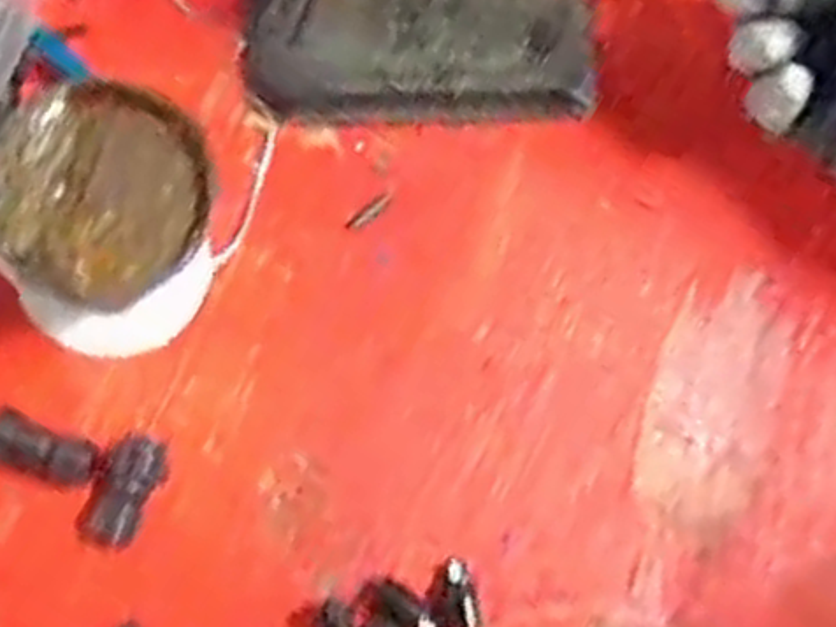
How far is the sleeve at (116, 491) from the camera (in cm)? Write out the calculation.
Edge pixels: (149, 435), (94, 544)
Physical size ≈ 3.8 cm
Apparent size = sqrt((149 - 94)^2 + (544 - 435)^2) = 122 px
Focal length ≈ 1270 px
Distance from the camera = focal length * physical size / apparent size = 1270 * 3.8 / 122 = 39.6 cm
